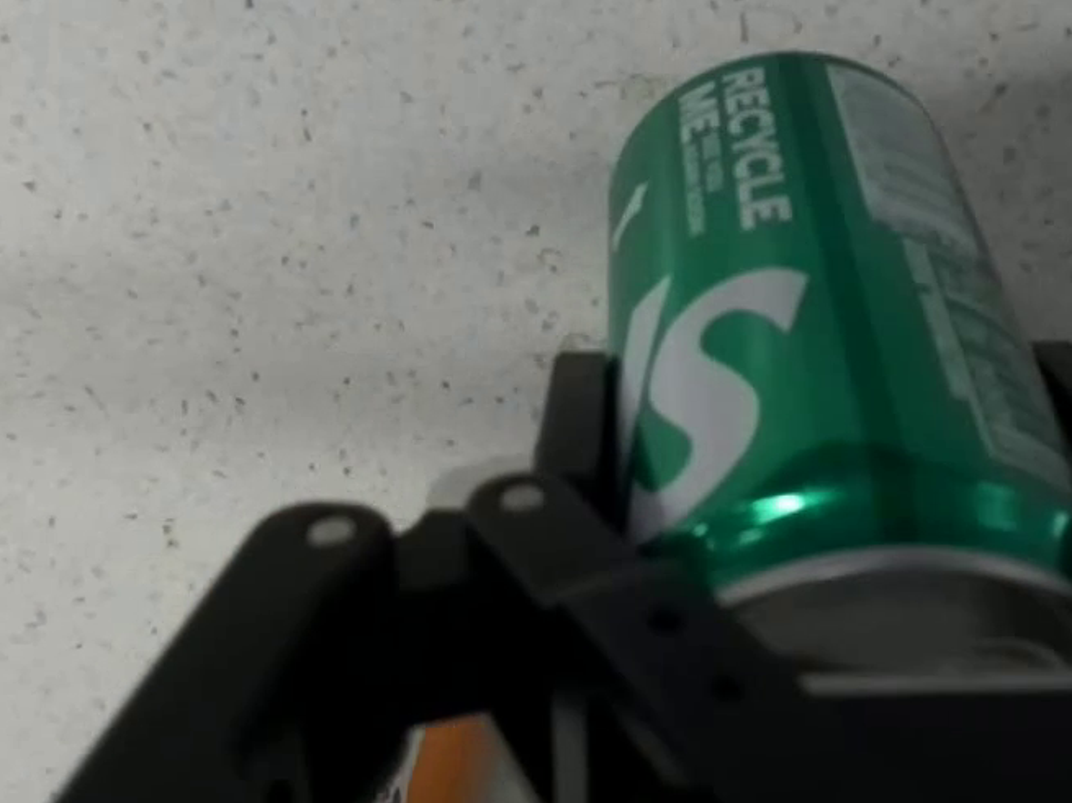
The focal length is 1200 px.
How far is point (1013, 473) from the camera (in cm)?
12.0
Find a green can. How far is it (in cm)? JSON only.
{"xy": [848, 473], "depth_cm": 11.8}
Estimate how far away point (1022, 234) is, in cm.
24.2
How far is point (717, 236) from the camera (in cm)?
14.9
